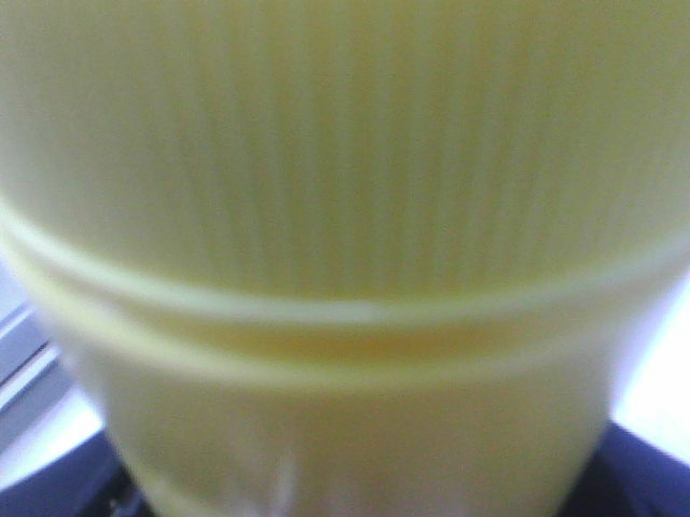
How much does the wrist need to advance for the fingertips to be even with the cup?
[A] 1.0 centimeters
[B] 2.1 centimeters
[B]
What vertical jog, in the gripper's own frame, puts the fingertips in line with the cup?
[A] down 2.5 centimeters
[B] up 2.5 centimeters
[B]
